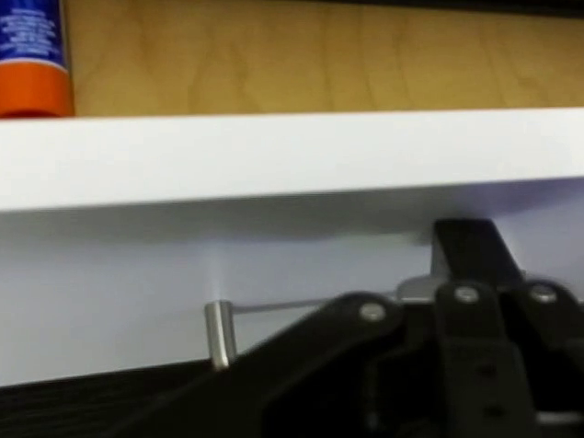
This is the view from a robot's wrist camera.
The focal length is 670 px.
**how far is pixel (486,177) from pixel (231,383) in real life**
7.2 centimeters

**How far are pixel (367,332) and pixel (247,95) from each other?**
18.3 centimeters

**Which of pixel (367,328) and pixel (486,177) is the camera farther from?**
Pixel (486,177)

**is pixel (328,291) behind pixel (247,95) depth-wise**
No

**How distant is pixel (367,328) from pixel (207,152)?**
4.7 centimeters

